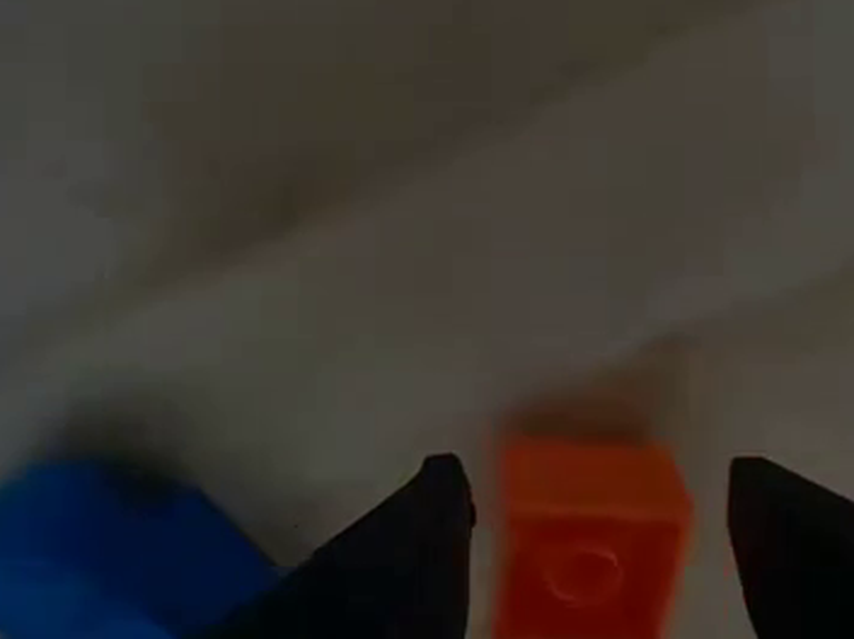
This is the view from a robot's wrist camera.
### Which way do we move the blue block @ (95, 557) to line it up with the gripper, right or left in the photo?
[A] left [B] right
B

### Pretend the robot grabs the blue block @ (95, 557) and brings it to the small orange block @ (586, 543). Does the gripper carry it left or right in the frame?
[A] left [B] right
B

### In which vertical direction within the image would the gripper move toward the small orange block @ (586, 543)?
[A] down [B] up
A

